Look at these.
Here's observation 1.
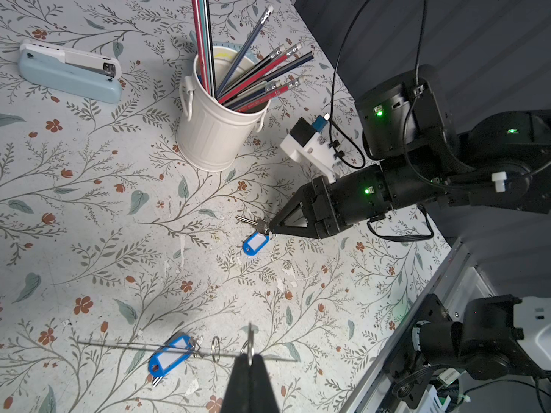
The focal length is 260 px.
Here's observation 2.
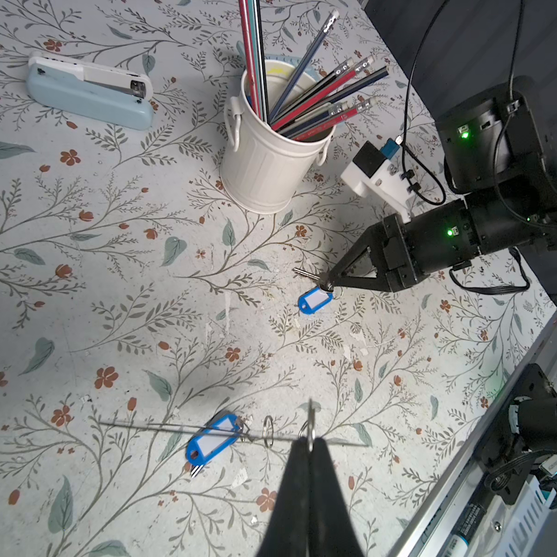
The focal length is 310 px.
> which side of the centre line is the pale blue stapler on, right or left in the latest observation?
left
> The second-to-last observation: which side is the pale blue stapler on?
left
